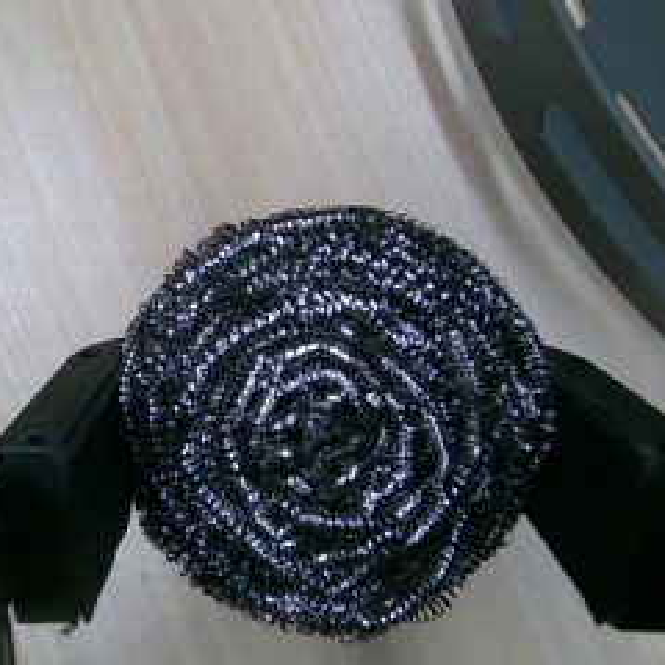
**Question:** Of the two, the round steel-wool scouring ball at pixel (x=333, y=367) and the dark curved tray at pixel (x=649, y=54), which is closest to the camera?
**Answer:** The round steel-wool scouring ball is closest.

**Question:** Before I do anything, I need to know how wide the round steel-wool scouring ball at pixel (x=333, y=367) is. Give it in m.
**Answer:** Something like 0.056 m.

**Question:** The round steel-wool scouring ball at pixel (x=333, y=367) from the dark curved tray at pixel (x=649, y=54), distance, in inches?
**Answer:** Roughly 6.3 in.

